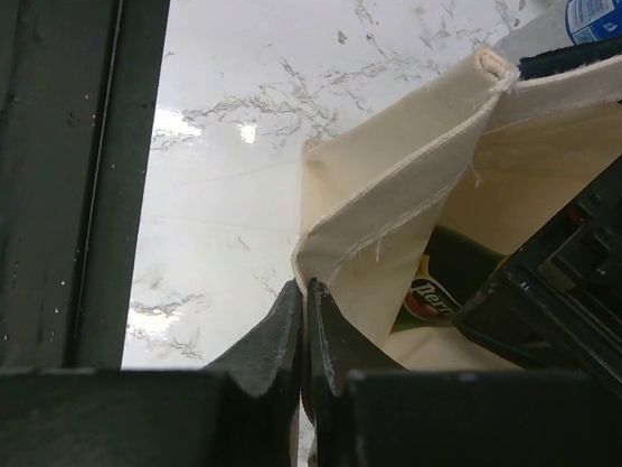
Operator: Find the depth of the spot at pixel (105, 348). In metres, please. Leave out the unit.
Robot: 0.322
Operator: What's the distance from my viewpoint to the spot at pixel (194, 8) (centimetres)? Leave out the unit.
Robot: 34.2
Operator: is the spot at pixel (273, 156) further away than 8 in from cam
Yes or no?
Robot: Yes.
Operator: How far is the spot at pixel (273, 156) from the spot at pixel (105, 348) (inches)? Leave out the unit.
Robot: 7.6
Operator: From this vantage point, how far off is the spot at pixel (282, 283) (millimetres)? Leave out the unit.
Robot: 350
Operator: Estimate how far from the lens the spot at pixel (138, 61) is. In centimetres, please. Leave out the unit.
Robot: 33.3
